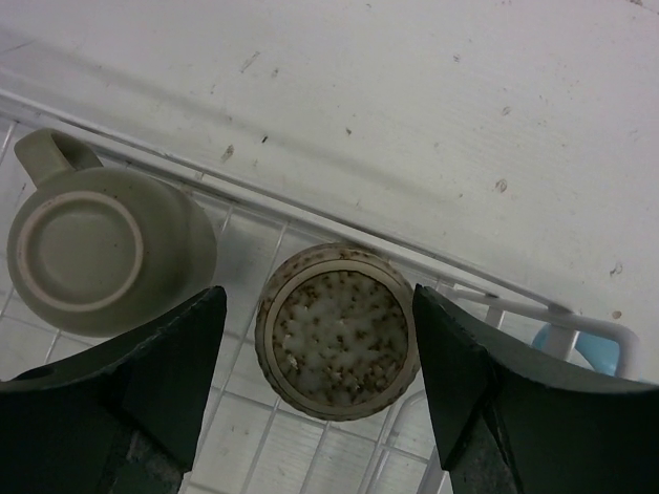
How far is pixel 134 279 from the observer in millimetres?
134

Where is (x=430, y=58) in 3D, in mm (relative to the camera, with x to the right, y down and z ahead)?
(61, -114, 246)

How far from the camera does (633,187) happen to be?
0.250 metres

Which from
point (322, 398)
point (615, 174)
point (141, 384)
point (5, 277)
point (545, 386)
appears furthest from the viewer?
point (615, 174)

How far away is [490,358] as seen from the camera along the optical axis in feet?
0.265

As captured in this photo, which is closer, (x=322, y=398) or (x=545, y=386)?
(x=545, y=386)

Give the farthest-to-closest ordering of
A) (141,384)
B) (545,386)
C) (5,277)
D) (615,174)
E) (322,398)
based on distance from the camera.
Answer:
1. (615,174)
2. (5,277)
3. (322,398)
4. (141,384)
5. (545,386)

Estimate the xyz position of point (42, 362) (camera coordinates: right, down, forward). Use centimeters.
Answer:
(-15.9, 6.4, 22.6)

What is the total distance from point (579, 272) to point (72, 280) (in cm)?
26.2

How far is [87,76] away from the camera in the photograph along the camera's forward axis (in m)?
0.234

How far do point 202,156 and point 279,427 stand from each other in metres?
0.161

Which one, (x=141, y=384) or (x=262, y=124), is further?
(x=262, y=124)

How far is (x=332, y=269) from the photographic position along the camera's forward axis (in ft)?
0.499

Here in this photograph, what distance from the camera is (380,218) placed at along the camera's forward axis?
240 mm

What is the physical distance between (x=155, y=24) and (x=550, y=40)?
0.239 m

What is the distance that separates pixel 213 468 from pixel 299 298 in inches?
5.61

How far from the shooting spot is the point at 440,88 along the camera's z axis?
9.68 inches

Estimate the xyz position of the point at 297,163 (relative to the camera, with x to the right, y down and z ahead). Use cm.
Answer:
(-1.9, -4.9, 23.9)

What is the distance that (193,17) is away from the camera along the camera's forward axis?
0.785 feet

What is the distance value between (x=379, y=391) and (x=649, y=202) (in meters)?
0.223

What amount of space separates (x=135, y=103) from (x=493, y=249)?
0.741 feet

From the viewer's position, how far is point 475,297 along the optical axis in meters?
0.242

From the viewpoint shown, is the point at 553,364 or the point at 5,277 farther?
the point at 5,277
